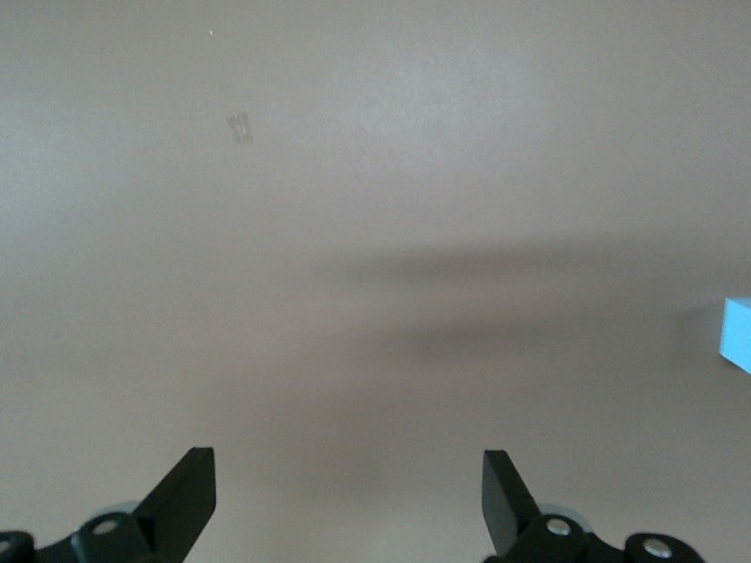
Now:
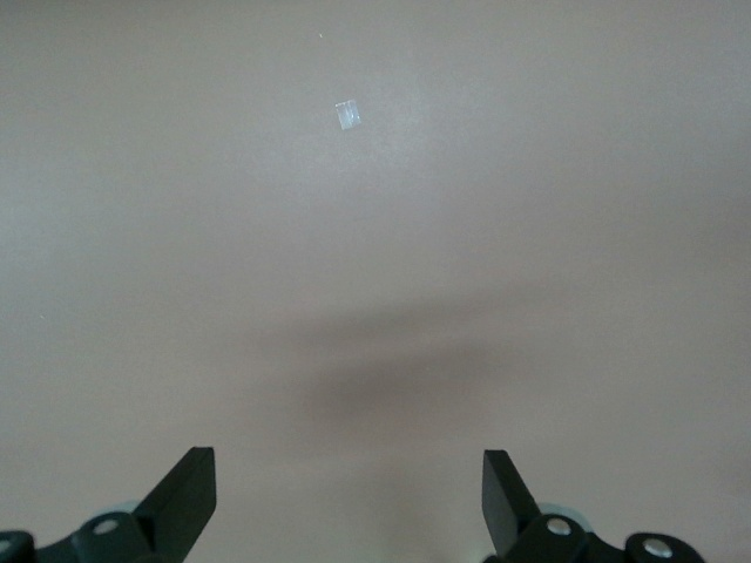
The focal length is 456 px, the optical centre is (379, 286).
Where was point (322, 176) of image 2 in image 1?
[206, 204]
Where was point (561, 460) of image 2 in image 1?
[455, 539]
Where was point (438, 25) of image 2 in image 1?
[342, 39]
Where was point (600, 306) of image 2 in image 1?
[513, 387]
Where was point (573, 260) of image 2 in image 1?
[485, 333]
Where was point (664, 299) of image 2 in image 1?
[591, 391]
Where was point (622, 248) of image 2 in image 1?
[546, 326]
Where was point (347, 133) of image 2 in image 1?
[235, 158]
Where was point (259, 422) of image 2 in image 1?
[142, 448]
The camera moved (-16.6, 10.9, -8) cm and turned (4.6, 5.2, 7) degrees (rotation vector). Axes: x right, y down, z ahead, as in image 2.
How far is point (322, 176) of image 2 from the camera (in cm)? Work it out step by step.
Same point in image 1: (206, 204)
Lens distortion: small
Corrected for the turn = (206, 204) rotated by (-4.6, -5.2, -7) degrees = (152, 264)
Shift in x = 152 - 322 = -170 px
Pixels from centre = 152 - 379 = -227 px
Depth = (focal length × move right - pixels from centre × move ahead) / shift = (456 × (-16.6) - (-227) × (-8)) / (-170) = (-7569.6 - 1816) / (-170) = -9385.6 / (-170) = 55.2 cm
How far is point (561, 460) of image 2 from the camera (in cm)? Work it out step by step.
Same point in image 1: (455, 539)
Lens distortion: small
Corrected for the turn = (455, 539) rotated by (-4.6, -5.2, -7) degrees = (449, 576)
Shift in y = 576 - 460 = 116 px
Pixels from centre = 576 - 286 = 290 px
Depth = (focal length × move down - pixels from centre × move ahead) / shift = (456 × 10.9 - 290 × (-8)) / 116 = (4970.4 - (-2320)) / 116 = 7290.4 / 116 = 62.8 cm
